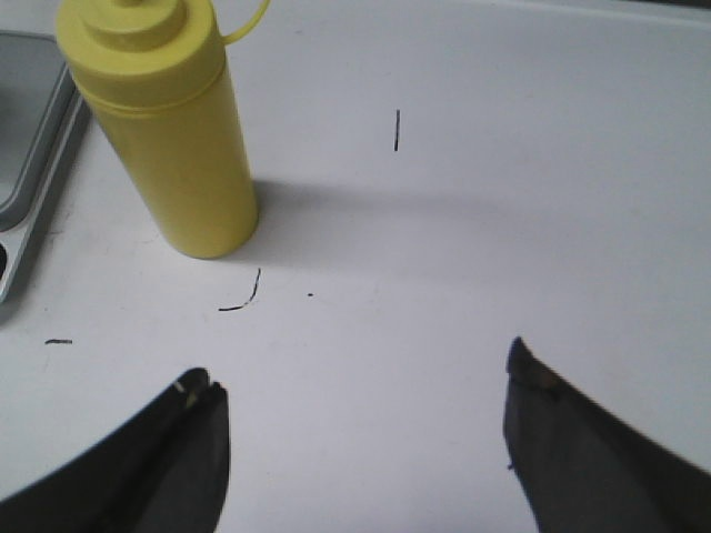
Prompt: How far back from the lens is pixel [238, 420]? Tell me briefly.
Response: From where the picture was taken, pixel [238, 420] is about 0.310 m away.

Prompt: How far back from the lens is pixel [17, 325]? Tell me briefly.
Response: From where the picture was taken, pixel [17, 325] is about 0.324 m away.

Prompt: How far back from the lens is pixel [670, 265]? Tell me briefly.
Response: From where the picture was taken, pixel [670, 265] is about 0.370 m away.

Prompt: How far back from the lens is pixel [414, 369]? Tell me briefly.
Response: From where the picture was taken, pixel [414, 369] is about 0.329 m away.

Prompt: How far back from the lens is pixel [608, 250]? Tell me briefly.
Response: From where the picture was taken, pixel [608, 250] is about 0.373 m away.

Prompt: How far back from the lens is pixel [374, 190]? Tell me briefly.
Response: From where the picture was taken, pixel [374, 190] is about 0.383 m away.

